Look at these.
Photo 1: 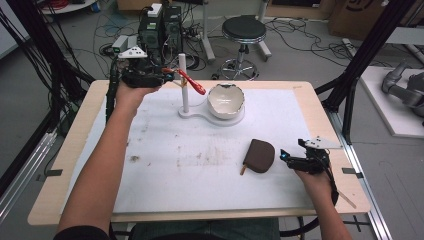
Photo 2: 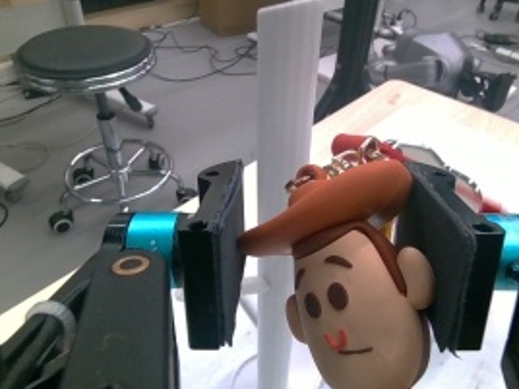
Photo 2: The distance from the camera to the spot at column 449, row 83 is 1.82 m.
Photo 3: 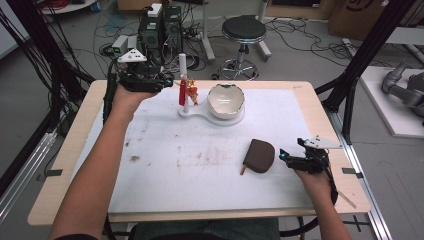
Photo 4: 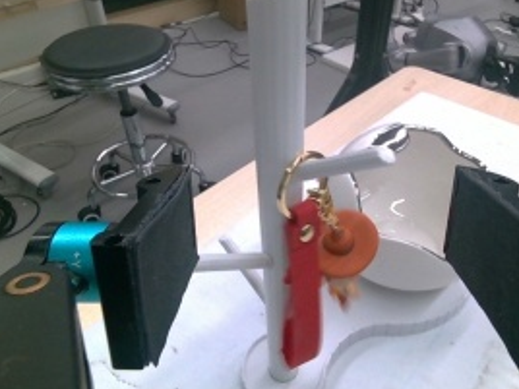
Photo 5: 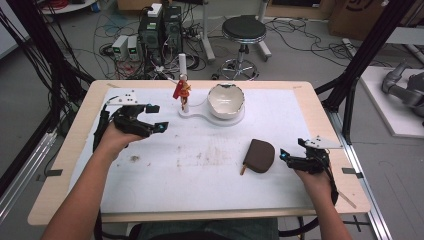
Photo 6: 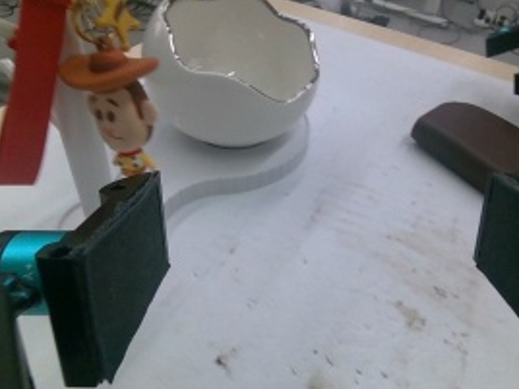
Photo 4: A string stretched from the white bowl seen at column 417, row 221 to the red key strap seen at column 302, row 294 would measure 0.20 m.
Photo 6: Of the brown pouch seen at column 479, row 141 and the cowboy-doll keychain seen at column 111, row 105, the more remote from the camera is the brown pouch.
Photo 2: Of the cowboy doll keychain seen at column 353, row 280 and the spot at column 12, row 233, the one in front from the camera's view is the cowboy doll keychain seen at column 353, row 280.
